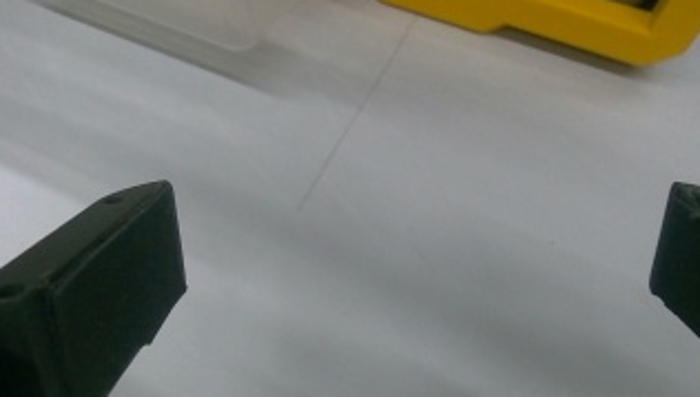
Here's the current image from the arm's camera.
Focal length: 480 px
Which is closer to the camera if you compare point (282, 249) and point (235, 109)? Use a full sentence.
Comparing how far point (282, 249) and point (235, 109) are from the camera, the nearer is point (282, 249).
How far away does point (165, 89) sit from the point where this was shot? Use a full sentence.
The z-distance from the camera to point (165, 89) is 7.1 inches.
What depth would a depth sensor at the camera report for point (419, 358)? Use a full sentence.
Point (419, 358) has a depth from the camera of 5.1 inches.
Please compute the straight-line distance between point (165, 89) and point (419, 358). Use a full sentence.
Between point (165, 89) and point (419, 358), the distance is 5.1 inches.
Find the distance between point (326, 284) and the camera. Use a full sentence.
Along the camera's viewing axis, point (326, 284) is 5.5 inches out.
